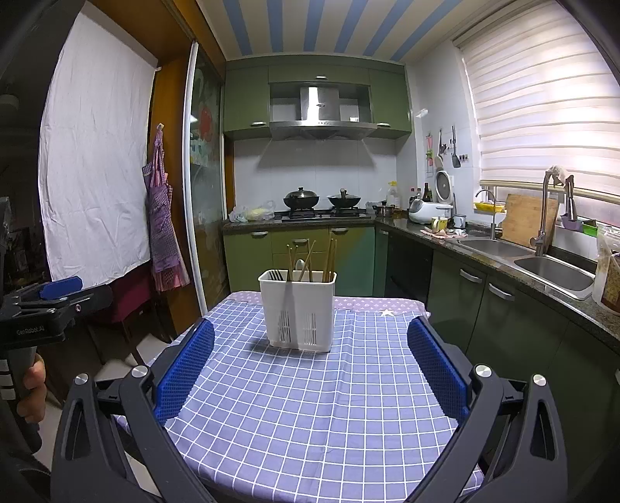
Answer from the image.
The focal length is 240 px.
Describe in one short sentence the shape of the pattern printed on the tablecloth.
The pattern is a grid of squares.
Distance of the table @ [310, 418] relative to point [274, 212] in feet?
7.2 feet.
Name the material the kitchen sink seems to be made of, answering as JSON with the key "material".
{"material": "metal"}
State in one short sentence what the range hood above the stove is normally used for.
It is used to draw away smoke, steam and cooking smells.
